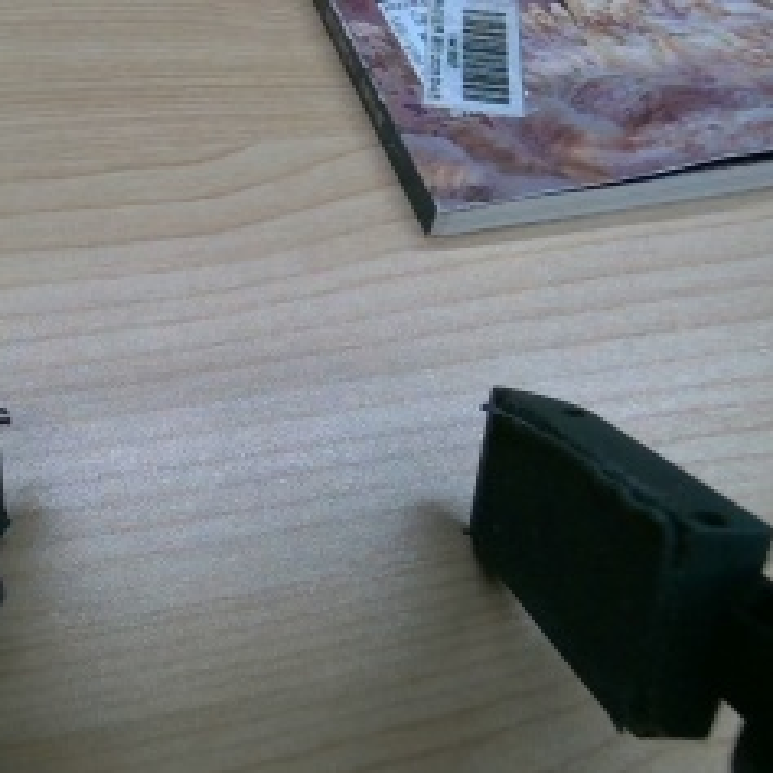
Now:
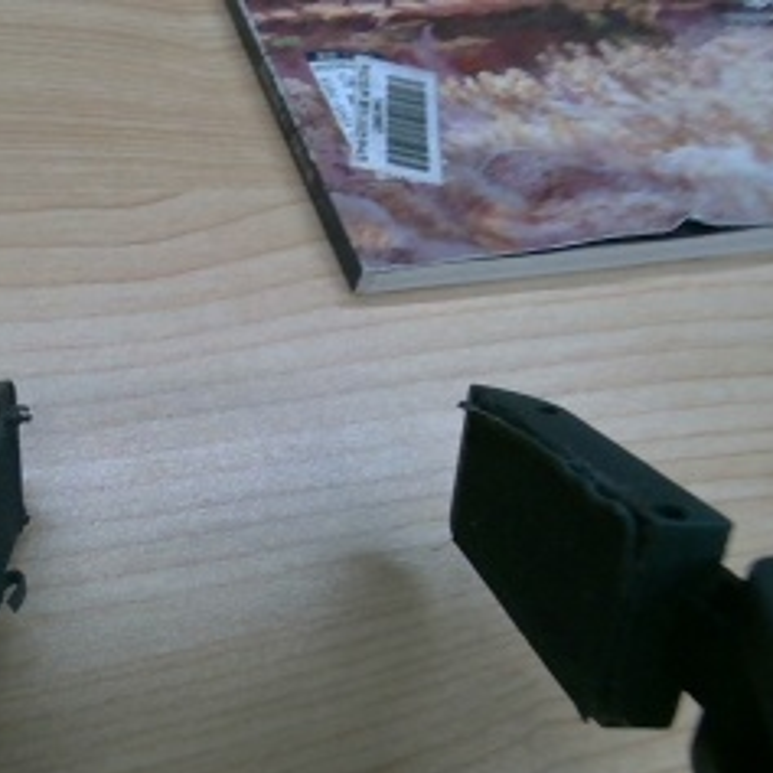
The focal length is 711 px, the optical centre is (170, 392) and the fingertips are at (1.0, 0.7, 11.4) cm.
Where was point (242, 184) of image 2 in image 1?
[310, 133]
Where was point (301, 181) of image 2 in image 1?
[371, 125]
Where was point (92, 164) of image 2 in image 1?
[156, 124]
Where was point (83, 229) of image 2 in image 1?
[147, 188]
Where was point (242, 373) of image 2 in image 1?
[311, 321]
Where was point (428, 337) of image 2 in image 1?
[512, 277]
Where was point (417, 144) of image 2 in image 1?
[496, 77]
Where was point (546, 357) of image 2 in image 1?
[646, 293]
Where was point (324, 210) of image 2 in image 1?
[395, 153]
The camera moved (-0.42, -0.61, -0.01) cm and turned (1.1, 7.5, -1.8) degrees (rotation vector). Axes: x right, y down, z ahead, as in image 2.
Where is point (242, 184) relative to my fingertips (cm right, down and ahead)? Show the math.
In image 1: (310, 133)
Lens distortion: small
With the camera's turn undone = (310, 133) rotated by (-1.1, -7.5, 1.8) degrees = (222, 156)
Shift in y = 156 − 184 = -28 px
Pixels from centre = 156 − 392 = -236 px
Depth = (focal length × move down − pixels from centre × move ahead) ÷ shift = (711 × (-0.61) − (-236) × (-0.01)) ÷ (-28) = (-433.71 − 2.36) ÷ (-28) = -436.07 ÷ (-28) = 15.6 cm
Right of the camera = (x − centre x) × depth ÷ focal length = (242 − 170) × 15.6 ÷ 711 = 1.6 cm
Down from the camera = (y − centre y) × depth ÷ focal length = (184 − 392) × 15.6 ÷ 711 = -4.6 cm
Offset = (right, down, depth) − fingertips = (1.6, -4.6, 15.6) − (1.0, 0.7, 11.4) = (0.6, -5.3, 4.2) cm
Would the fingertips close on that exact spot? no
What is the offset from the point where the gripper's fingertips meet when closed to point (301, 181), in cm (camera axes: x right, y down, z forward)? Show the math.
In image 1: (371, 125)
Lens distortion: small
With the camera's turn undone = (371, 125) rotated by (-1.1, -7.5, 1.8) degrees = (280, 153)
Shift in y = 153 − 181 = -28 px
Pixels from centre = 153 − 392 = -239 px
Depth = (focal length × move down − pixels from centre × move ahead) ÷ shift = (711 × (-0.61) − (-239) × (-0.01)) ÷ (-28) = (-433.71 − 2.39) ÷ (-28) = -436.1 ÷ (-28) = 15.6 cm
Right of the camera = (x − centre x) × depth ÷ focal length = (301 − 170) × 15.6 ÷ 711 = 2.9 cm
Down from the camera = (y − centre y) × depth ÷ focal length = (181 − 392) × 15.6 ÷ 711 = -4.6 cm
Offset = (right, down, depth) − fingertips = (2.9, -4.6, 15.6) − (1.0, 0.7, 11.4) = (1.9, -5.3, 4.2) cm
Would the fingertips close on that exact spot? no
